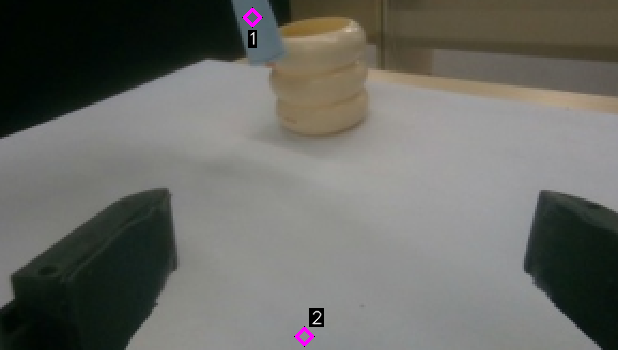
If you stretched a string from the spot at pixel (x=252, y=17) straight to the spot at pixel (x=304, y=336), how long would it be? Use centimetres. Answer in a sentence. The distance is about 21.3 cm.
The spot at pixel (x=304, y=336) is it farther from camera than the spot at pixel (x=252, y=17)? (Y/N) N.
